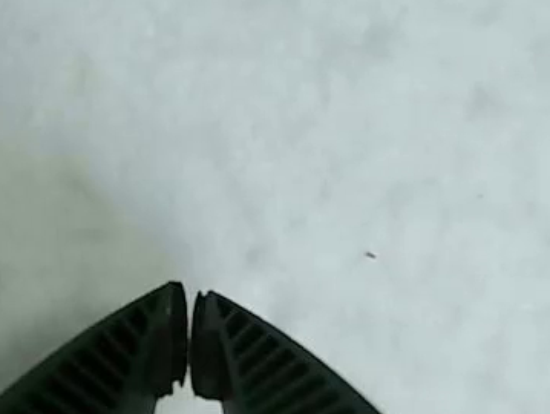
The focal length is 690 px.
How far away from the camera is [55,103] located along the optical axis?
16.1 cm

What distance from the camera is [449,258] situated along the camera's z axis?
0.608ft

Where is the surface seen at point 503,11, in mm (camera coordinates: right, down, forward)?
(59, -51, 186)

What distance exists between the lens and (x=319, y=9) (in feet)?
0.581

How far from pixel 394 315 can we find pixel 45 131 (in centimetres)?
9.9

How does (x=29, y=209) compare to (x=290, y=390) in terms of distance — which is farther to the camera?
(x=29, y=209)

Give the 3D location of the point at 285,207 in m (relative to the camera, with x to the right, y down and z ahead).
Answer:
(0.003, 0.000, 0.174)

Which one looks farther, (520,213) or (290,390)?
(520,213)

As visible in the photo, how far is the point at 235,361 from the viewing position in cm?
11.3

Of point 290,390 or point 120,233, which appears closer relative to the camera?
point 290,390

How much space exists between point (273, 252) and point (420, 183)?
4.4cm

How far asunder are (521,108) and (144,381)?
0.418 ft

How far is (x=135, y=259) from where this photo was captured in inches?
6.41

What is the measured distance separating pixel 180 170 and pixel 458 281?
79 mm

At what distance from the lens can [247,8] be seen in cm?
17.1

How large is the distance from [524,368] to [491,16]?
0.307 feet

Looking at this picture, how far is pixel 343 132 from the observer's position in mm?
178

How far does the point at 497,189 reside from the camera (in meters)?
0.189

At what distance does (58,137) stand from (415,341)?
10.4 cm

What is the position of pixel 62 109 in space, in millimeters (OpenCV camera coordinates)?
(-50, -23, 161)

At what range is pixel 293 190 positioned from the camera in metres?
0.174
